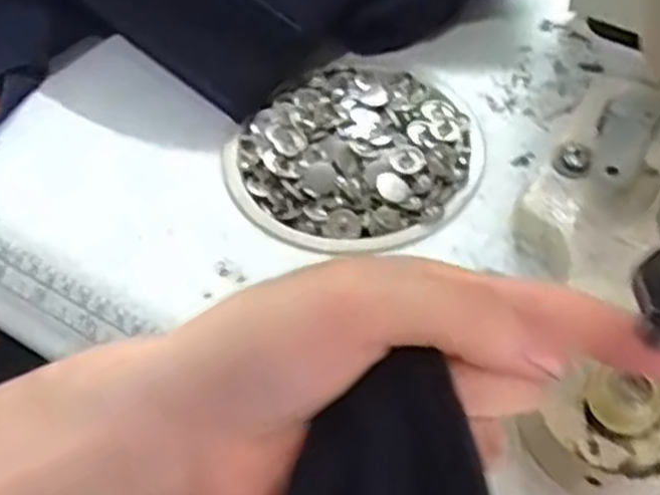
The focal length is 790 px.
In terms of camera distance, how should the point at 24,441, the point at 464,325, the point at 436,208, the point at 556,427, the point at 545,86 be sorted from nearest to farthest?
1. the point at 464,325
2. the point at 24,441
3. the point at 556,427
4. the point at 436,208
5. the point at 545,86

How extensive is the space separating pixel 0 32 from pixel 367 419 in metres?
0.303

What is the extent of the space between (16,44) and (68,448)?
0.834ft

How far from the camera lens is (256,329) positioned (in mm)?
204

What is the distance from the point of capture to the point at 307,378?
0.668ft

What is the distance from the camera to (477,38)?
416 mm

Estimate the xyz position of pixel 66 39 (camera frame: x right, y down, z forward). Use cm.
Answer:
(-13.5, -10.7, 40.9)

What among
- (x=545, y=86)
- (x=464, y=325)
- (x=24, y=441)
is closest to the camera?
(x=464, y=325)

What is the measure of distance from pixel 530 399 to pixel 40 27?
0.316m

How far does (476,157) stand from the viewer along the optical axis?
1.194 feet

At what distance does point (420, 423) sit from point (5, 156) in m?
0.265

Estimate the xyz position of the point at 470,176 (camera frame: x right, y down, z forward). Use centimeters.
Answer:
(6.4, -3.2, 35.7)

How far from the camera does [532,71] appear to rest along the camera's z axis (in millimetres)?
399

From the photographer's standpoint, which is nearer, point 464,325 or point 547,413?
point 464,325

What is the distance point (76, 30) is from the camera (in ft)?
1.349

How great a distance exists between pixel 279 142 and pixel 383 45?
0.084m

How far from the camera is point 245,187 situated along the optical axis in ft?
1.202

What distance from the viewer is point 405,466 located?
0.666ft

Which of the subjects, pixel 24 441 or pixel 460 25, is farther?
pixel 460 25

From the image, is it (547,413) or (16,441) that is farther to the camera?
(547,413)

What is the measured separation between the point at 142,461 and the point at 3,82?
0.255 meters

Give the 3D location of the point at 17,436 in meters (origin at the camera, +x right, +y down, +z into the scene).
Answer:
(-0.086, 0.052, 0.220)

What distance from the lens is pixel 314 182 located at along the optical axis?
0.356 m
